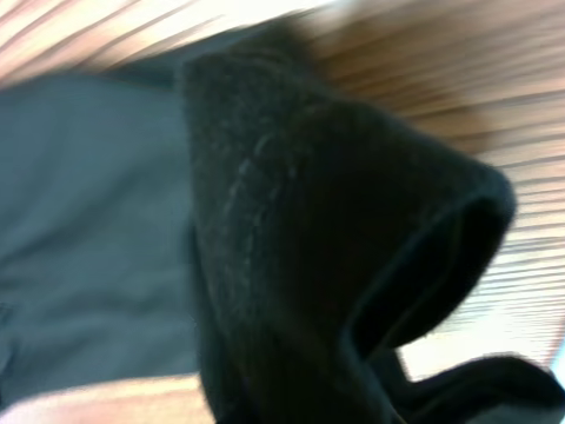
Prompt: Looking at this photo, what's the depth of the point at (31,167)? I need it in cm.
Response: roughly 18.7 centimetres

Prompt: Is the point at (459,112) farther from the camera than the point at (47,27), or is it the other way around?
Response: the point at (47,27)

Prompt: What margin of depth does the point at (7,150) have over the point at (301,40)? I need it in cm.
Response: roughly 3.5 centimetres

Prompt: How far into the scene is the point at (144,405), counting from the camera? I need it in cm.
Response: roughly 34.4 centimetres

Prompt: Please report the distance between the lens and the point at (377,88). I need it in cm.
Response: roughly 15.2 centimetres

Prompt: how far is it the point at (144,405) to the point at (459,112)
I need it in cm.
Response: roughly 34.6 centimetres

